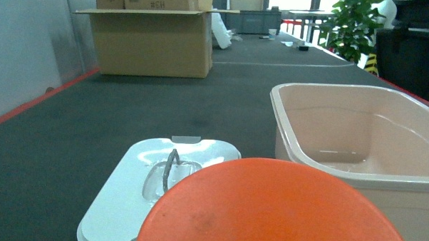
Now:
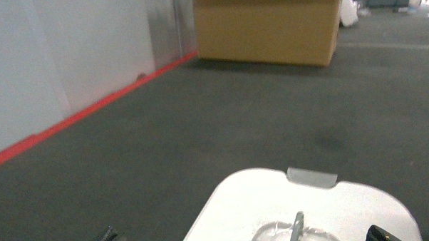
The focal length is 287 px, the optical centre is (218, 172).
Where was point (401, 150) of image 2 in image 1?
[242, 124]
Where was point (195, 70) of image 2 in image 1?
[99, 84]
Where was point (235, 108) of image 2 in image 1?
[136, 108]
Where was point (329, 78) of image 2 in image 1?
[205, 86]
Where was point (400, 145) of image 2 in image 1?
[243, 122]
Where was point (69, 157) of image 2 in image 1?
[4, 147]
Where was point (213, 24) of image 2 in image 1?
[110, 46]
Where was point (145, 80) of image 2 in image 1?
[54, 92]
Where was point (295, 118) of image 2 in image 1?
[179, 112]
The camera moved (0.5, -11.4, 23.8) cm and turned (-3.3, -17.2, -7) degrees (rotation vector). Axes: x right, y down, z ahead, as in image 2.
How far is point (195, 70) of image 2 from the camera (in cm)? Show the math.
Match in image 1: (99, 84)
Lens distortion: small
Corrected for the turn = (99, 84) rotated by (3.3, 17.2, 7) degrees = (201, 64)
Parallax in x = 201 - 195 = 6 px, too small to triangulate
Depth: about 94.3 cm
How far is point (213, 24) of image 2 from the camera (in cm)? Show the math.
Match in image 1: (110, 46)
Lens distortion: small
Corrected for the turn = (110, 46) rotated by (3.3, 17.2, 7) degrees = (215, 27)
Parallax in y = 27 - 24 = 3 px, too small to triangulate
Depth: about 95.7 cm
